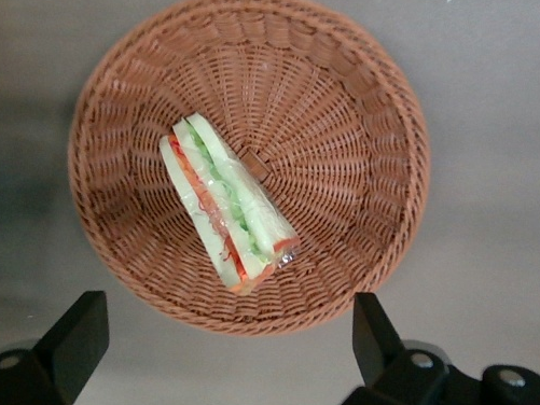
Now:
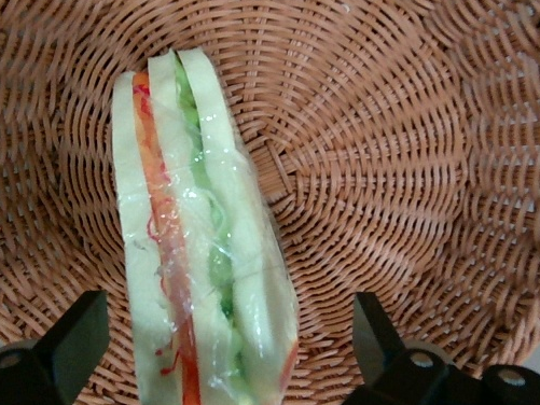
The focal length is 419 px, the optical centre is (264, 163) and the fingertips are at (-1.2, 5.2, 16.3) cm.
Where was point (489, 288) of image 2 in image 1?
[380, 229]
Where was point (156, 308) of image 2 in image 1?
[213, 235]
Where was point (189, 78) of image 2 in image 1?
[196, 130]
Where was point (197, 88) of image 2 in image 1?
[202, 134]
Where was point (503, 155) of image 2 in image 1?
[384, 157]
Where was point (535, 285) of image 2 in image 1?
[398, 225]
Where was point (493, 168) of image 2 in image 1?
[380, 164]
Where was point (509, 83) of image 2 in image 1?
[381, 120]
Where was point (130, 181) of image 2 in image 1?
[184, 189]
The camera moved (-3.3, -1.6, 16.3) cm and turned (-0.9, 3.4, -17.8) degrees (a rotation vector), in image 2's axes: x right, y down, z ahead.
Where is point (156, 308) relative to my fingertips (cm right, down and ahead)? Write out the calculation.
In image 1: (213, 235)
Lens distortion: small
Corrected for the turn = (213, 235) rotated by (0.9, -3.4, 17.8) degrees = (169, 206)
Shift in y = 206 - 308 = -102 px
Pixels from centre = 206 - 163 = 43 px
Depth = (focal length * move down - pixels from centre * move ahead) / shift = (419 * (-1.6) - 43 * 16.3) / (-102) = (-670.4 - 700.9) / (-102) = -1371.3 / (-102) = 13.4 cm
Right of the camera = (x - centre x) * depth / focal length = (156 - 264) * 13.4 / 419 = -3.5 cm
Down from the camera = (y - centre y) * depth / focal length = (308 - 163) * 13.4 / 419 = 4.6 cm
From the fingertips = (right, down, depth) - fingertips = (-3.5, 4.6, 13.4) - (-1.2, 5.2, 16.3) = (-2.3, -0.6, -2.9) cm
Is that point where the fingertips would close? maybe
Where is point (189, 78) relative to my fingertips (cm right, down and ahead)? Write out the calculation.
In image 1: (196, 130)
Lens distortion: small, but the shift is too small to rely on once the turn is undone
Depth ≈ 16.9 cm
Right of the camera = (x - centre x) * depth / focal length = (189 - 264) * 16.9 / 419 = -3.0 cm
Down from the camera = (y - centre y) * depth / focal length = (78 - 163) * 16.9 / 419 = -3.4 cm
From the fingertips = (right, down, depth) - fingertips = (-3.0, -3.4, 16.9) - (-1.2, 5.2, 16.3) = (-1.8, -8.6, 0.6) cm
Is that point where the fingertips would close? no
